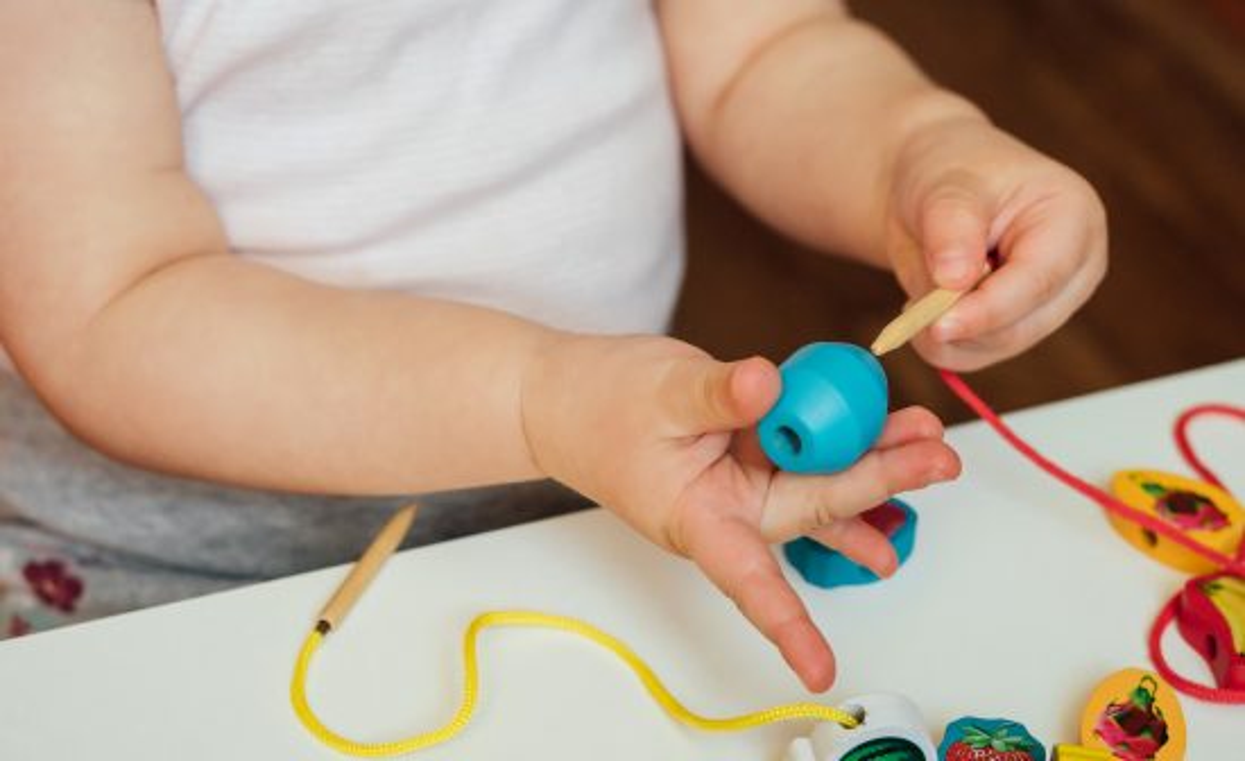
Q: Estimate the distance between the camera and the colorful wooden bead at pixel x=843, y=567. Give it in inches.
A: 18.2in or so.
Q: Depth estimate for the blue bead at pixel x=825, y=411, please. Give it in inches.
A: About 16.6in.
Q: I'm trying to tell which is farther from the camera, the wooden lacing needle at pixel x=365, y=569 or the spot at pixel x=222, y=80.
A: The spot at pixel x=222, y=80 is farther.
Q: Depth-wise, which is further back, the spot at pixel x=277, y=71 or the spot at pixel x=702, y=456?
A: My answer is the spot at pixel x=277, y=71.
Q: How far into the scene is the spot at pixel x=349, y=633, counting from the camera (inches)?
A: Looks like 17.9in.
